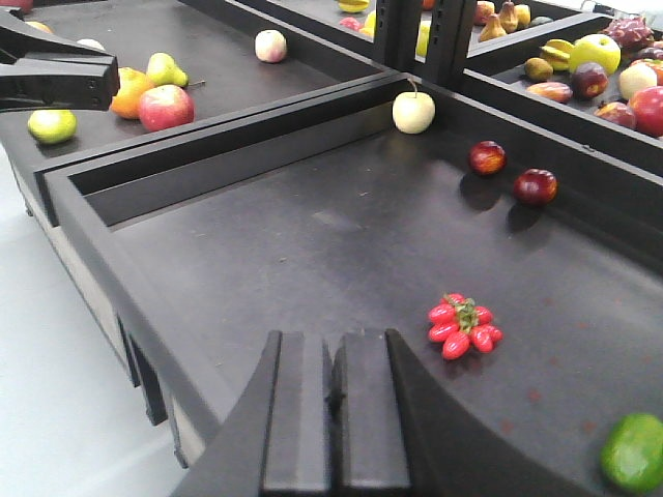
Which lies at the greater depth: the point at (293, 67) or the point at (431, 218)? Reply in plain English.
That would be the point at (293, 67).
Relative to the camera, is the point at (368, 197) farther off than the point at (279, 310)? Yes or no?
yes
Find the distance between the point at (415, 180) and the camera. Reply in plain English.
That's 88.0 centimetres.
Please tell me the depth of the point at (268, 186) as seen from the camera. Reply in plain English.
It's roughly 83.6 centimetres from the lens.
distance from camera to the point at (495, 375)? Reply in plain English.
55.4 centimetres, roughly.
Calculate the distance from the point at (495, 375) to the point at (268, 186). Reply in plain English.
roughly 45.9 centimetres
